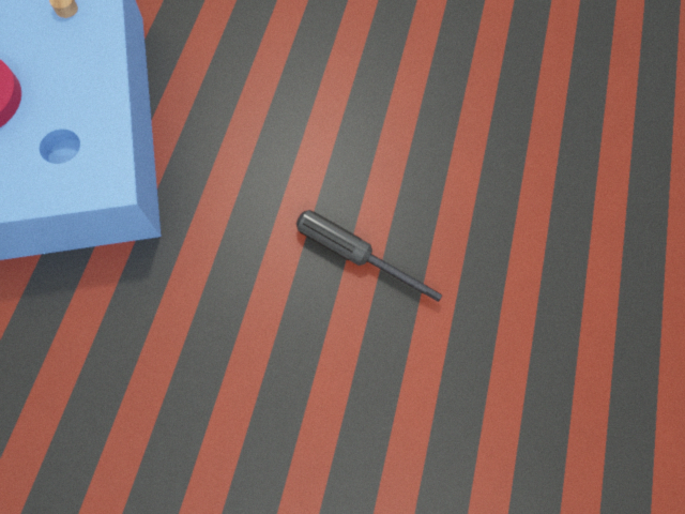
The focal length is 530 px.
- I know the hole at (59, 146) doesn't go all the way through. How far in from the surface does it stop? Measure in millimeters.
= 12
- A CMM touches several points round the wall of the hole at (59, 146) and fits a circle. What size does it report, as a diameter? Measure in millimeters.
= 23
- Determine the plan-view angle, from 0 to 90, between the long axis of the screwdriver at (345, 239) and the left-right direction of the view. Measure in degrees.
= 30
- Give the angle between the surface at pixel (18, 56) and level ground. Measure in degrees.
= 0
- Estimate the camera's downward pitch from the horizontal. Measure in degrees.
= 71
